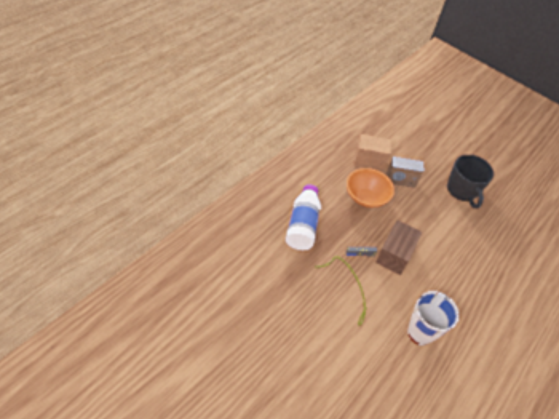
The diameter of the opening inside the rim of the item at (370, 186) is 89 millimeters.
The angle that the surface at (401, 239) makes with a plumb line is 90°.
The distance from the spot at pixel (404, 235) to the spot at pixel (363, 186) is 164 millimeters.
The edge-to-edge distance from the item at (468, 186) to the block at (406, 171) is 62 millimeters.
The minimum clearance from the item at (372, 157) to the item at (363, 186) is 34 millimeters.
